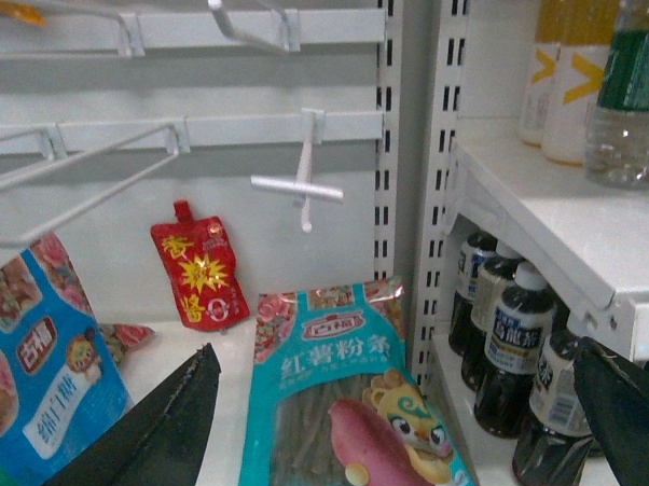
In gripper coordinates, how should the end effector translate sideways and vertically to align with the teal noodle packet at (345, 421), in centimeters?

1.5 cm left, 25.0 cm down

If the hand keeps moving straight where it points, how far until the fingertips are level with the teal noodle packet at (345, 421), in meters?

approx. 0.194 m

